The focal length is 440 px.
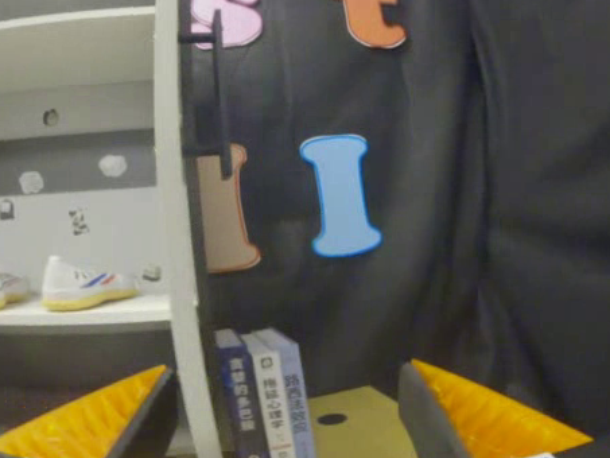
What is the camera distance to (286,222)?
986 mm

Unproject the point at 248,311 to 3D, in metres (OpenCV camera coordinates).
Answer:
(-0.127, 0.217, 0.966)

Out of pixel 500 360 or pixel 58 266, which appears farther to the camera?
pixel 500 360

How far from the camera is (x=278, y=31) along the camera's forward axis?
39.83 inches

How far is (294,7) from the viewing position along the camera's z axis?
1.025 m

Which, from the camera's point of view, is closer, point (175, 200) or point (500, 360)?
point (175, 200)

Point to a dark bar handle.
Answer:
[221,104]

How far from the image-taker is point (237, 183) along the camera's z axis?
0.970 metres

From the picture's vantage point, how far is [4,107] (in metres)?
0.667

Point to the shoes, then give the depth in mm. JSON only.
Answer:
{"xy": [85, 283], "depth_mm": 489}

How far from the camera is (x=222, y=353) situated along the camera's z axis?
54.0 cm

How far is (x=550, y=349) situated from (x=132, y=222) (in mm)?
991

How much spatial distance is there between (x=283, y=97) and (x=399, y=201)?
1.321ft

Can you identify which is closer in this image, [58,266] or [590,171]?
[58,266]

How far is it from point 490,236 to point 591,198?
12.85 inches

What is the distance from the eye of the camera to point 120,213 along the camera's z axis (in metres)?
0.735

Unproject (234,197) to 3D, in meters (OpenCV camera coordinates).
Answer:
(-0.158, -0.080, 0.962)

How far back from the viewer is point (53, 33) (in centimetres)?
50.4

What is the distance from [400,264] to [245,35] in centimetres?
76.0
